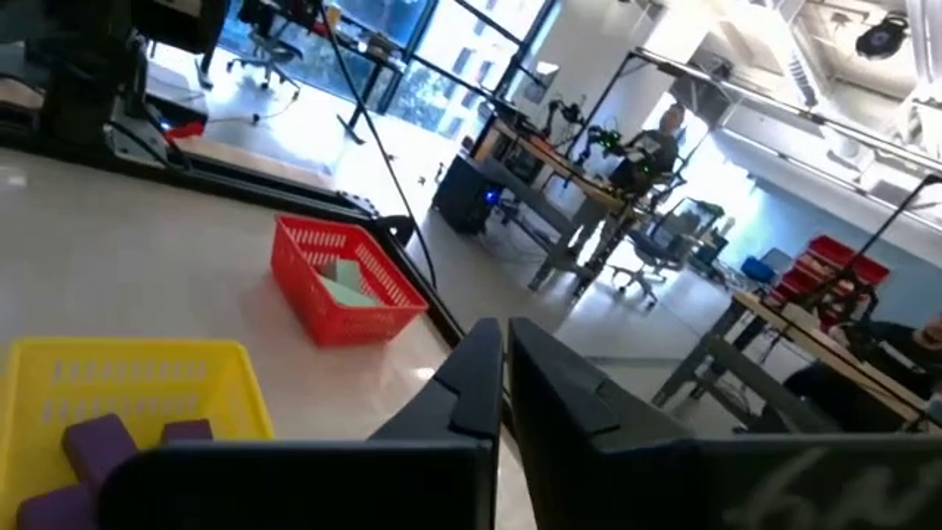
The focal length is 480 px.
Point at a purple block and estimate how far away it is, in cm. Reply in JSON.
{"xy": [99, 446], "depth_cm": 24.7}
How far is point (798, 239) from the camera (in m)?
4.50
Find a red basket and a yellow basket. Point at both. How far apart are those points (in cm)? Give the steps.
Red basket: at (312, 242), depth ≈ 52.8 cm
Yellow basket: at (158, 382), depth ≈ 28.4 cm
Difference across the image ≈ 9.5 cm
Depth difference = 52.8 − 28.4 = 24.4 cm
Distance = √(difference across the image² + depth difference²) = √(9.5² + 24.4²) = 26.2 cm
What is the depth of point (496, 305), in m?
2.89
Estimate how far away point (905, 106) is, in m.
3.95
